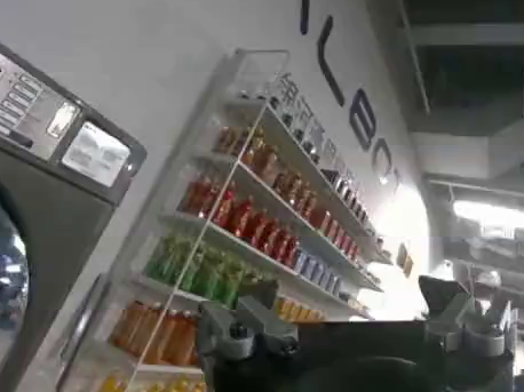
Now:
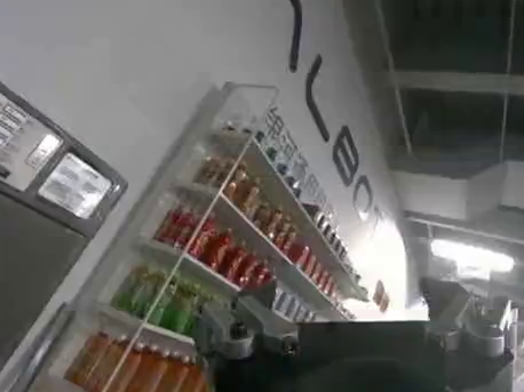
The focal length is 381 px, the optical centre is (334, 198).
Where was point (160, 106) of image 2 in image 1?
[174, 78]
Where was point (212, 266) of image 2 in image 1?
[236, 234]
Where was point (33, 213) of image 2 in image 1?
[61, 182]
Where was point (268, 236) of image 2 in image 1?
[289, 202]
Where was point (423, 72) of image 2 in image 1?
[440, 26]
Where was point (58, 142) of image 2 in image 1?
[76, 111]
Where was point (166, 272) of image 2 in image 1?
[192, 241]
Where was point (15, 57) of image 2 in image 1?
[28, 35]
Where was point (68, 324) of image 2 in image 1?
[105, 294]
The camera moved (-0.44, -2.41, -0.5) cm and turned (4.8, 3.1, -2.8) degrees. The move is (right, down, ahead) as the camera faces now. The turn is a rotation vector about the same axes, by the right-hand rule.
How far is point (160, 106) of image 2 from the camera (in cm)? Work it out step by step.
Match in image 1: (174, 78)
Lens distortion: small
Corrected for the turn = (174, 78) rotated by (-4.8, -3.1, 2.8) degrees = (159, 102)
Shift in y = 102 − 106 = -4 px, too small to triangulate
Estimated depth ≈ 187.9 cm
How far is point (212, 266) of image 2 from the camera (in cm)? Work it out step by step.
Match in image 1: (236, 234)
Lens distortion: small
Corrected for the turn = (236, 234) rotated by (-4.8, -3.1, 2.8) degrees = (210, 262)
Shift in y = 262 − 266 = -4 px, too small to triangulate
Estimated depth ≈ 200.9 cm
